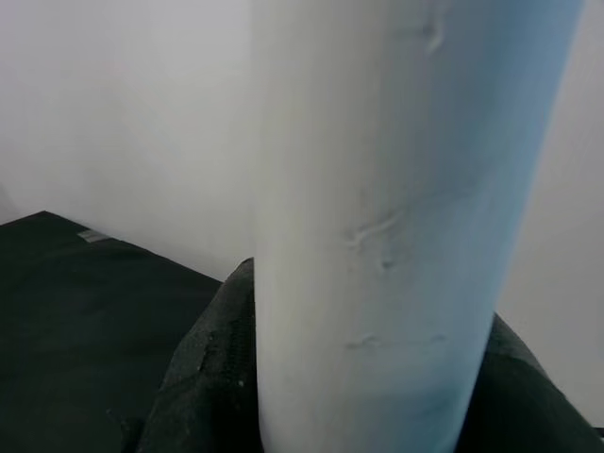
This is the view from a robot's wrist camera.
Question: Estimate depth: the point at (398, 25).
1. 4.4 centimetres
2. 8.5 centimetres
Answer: 1

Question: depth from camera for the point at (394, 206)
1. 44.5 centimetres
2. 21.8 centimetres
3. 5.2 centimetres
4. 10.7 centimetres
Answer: 3

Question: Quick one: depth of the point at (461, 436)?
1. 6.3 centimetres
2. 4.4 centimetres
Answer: 1

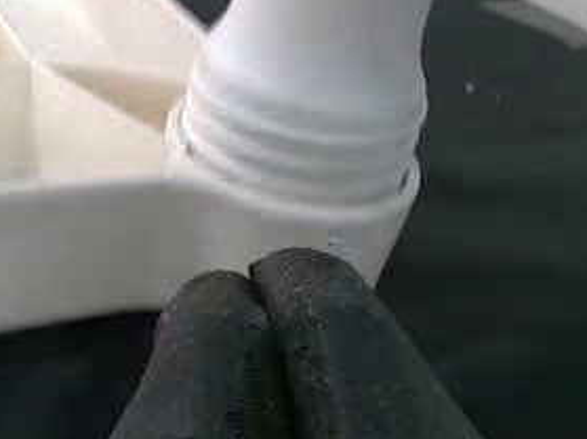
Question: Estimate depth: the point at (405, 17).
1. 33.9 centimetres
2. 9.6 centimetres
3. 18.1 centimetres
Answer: 3

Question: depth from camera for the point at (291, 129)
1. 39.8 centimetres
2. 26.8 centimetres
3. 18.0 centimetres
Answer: 3

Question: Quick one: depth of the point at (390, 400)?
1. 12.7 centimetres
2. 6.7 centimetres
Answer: 2

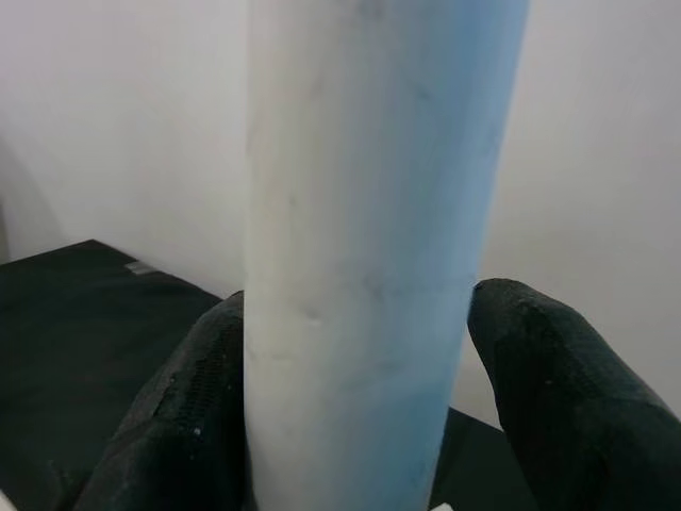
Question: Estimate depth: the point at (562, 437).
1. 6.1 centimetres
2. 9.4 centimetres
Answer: 1

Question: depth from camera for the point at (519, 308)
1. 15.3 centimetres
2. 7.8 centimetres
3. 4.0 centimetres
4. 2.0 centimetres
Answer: 2

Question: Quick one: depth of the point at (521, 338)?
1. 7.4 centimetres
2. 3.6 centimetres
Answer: 1

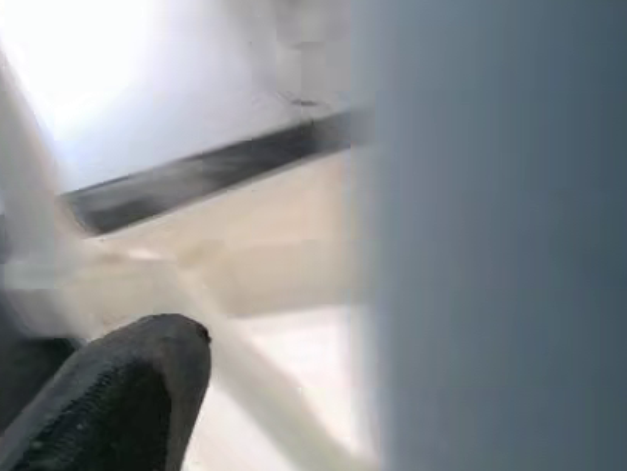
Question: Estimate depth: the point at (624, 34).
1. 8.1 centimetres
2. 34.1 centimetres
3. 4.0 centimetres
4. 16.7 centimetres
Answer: 1

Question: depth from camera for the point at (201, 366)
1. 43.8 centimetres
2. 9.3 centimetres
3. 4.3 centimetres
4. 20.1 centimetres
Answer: 2

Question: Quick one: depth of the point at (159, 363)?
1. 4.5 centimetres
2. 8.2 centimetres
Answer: 2

